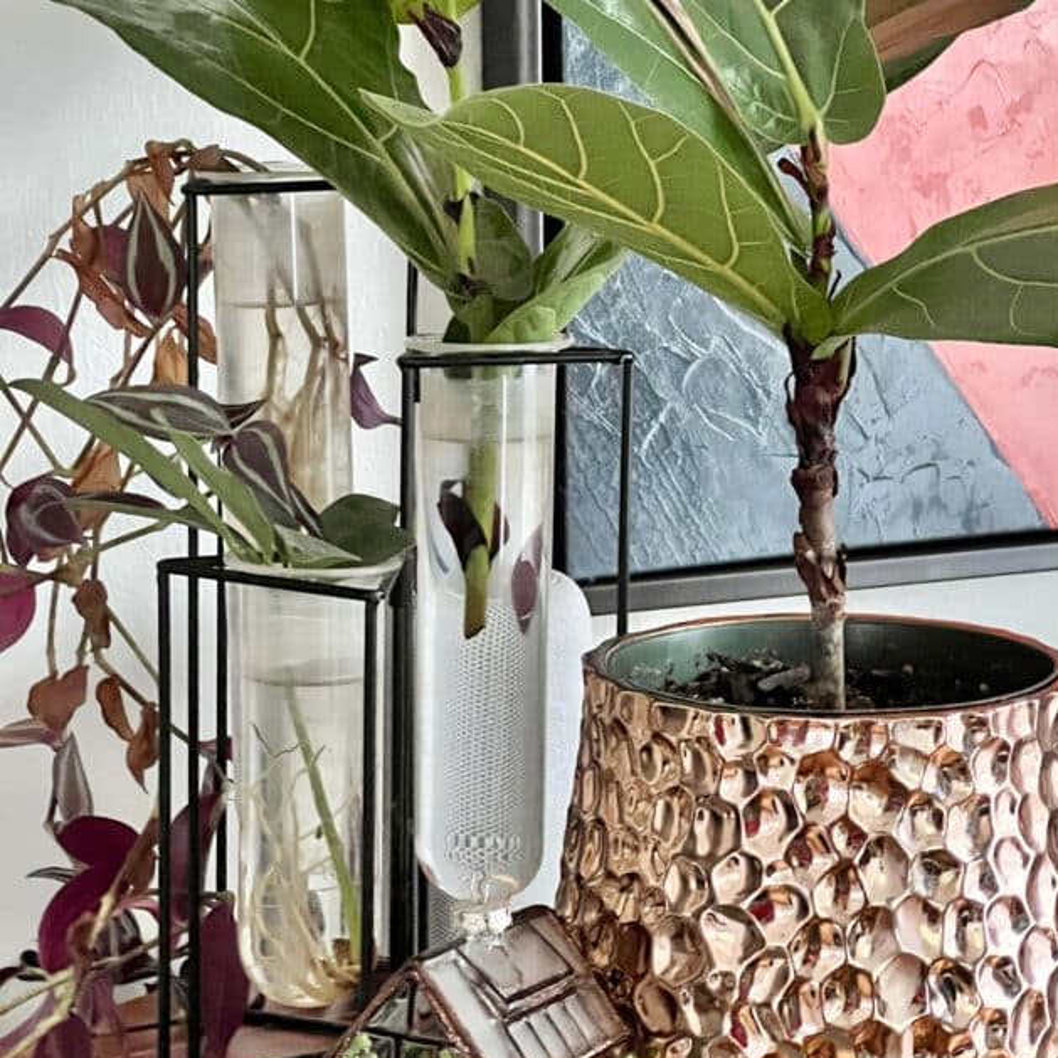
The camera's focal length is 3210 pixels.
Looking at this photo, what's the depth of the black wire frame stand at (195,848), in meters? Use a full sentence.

Looking through the camera, the black wire frame stand at (195,848) is about 0.959 m away.

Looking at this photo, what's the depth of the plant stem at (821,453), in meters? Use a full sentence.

Looking through the camera, the plant stem at (821,453) is about 0.913 m away.

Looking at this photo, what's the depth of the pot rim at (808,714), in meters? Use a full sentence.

Looking through the camera, the pot rim at (808,714) is about 0.893 m away.

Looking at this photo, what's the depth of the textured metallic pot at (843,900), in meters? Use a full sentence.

Looking through the camera, the textured metallic pot at (843,900) is about 0.887 m away.

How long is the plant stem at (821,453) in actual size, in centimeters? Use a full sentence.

Physically, the plant stem at (821,453) is about 16.2 cm in length.

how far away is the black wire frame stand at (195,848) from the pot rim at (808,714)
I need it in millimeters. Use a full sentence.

The vector from the pot rim at (808,714) to the black wire frame stand at (195,848) has a length of 196 mm.

